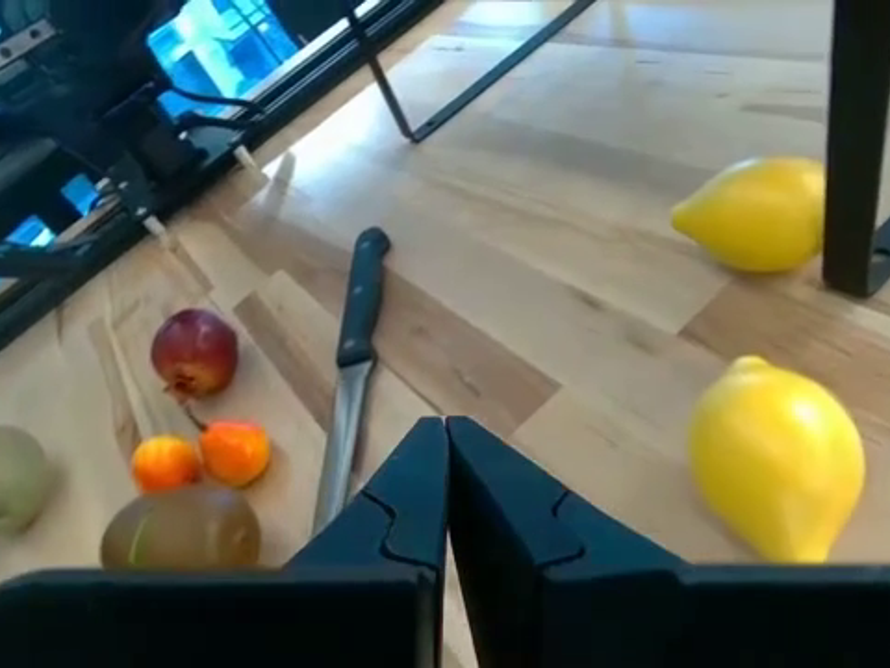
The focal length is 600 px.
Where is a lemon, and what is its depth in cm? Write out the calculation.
Position in the image: (777, 455)
Edge pixels: (734, 530), (817, 382)
Apparent size = sqrt((817 - 734)^2 + (530 - 382)^2) = 170 px
Physical size ≈ 4.8 cm
Distance from the camera = focal length * physical size / apparent size = 600 * 4.8 / 170 = 16.9 cm
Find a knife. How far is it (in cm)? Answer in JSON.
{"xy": [366, 284], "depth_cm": 33.8}
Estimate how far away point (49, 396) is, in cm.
45.0
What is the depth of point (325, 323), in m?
0.351
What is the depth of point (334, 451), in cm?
27.4
